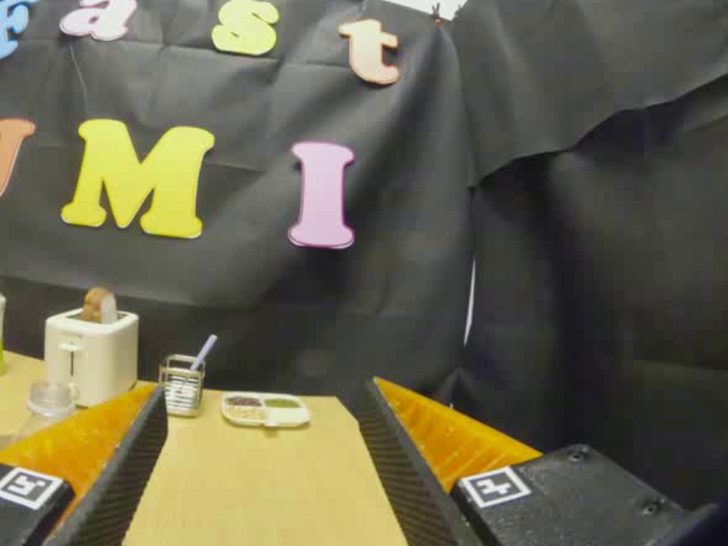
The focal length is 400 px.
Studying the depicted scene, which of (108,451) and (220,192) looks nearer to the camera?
(108,451)

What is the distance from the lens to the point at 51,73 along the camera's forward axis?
67.4cm

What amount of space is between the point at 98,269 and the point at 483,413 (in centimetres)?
94.9

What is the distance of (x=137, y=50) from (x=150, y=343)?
865mm

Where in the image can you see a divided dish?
[266, 410]

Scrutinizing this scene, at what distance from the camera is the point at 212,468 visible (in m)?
0.43

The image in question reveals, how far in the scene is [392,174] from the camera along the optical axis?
980mm

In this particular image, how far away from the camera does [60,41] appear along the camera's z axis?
0.67 m

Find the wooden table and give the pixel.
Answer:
(244, 531)

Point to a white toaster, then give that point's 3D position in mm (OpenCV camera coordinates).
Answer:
[93,353], at (-408, 159, 510)

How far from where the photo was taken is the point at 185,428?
21.05 inches

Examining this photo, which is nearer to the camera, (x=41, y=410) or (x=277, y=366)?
(x=41, y=410)

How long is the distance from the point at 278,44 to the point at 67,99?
59.8cm

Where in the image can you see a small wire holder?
[182, 385]

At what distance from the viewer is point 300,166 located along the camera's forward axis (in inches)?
35.37

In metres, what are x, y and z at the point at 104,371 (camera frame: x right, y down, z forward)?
(-0.398, 0.197, 0.525)

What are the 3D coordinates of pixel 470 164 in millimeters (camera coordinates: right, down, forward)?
(298, -319, 1014)

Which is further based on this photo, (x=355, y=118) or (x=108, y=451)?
(x=355, y=118)

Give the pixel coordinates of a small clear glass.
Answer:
(46, 403)

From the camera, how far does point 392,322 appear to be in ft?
3.15

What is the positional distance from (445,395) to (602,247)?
0.60 meters

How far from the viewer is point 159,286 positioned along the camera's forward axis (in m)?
0.79
